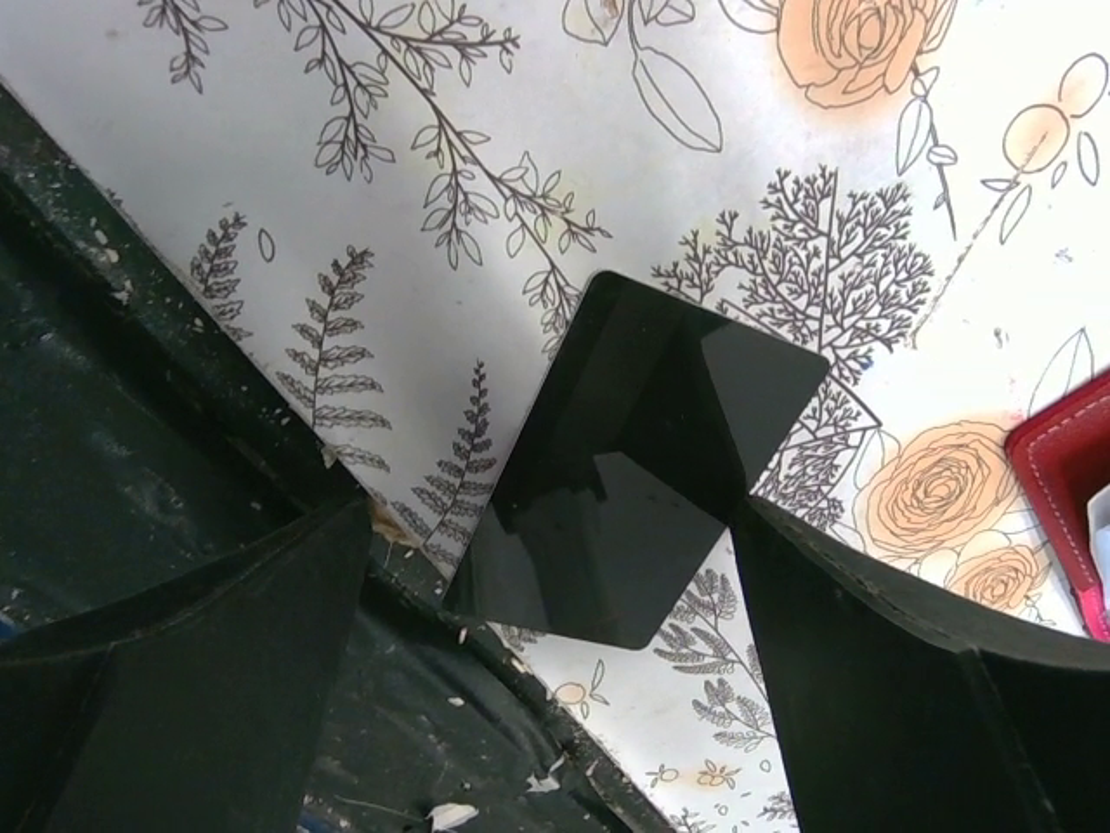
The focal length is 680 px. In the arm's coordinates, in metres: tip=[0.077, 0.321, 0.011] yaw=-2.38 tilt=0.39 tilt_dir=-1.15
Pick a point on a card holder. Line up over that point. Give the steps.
Card holder: at (1058, 450)
Going straight down, the gripper lands at: (549, 513)
Gap right in the image ~ 0.116 m
Gap up in the image ~ 0.011 m
Image right, in the arm's axes = (cos(yaw), sin(yaw)) = (cos(-2.38), sin(-2.38)) = (-0.724, -0.690)
Image up, in the arm's axes = (-sin(yaw), cos(yaw)) = (0.690, -0.724)
Move = gap right * image right + gap up * image up = 0.116 * (-0.724, -0.690) + 0.011 * (0.690, -0.724) = (-0.076, -0.088) m
New position = tip + move = (0.077, 0.321) + (-0.076, -0.088) = (0.001, 0.233) m
Distance to move = sqrt((-0.076)**2 + (-0.088)**2) = 0.116 m
Lined up to begin with (within 0.02 m)? 0.116 >= 0.02, so no
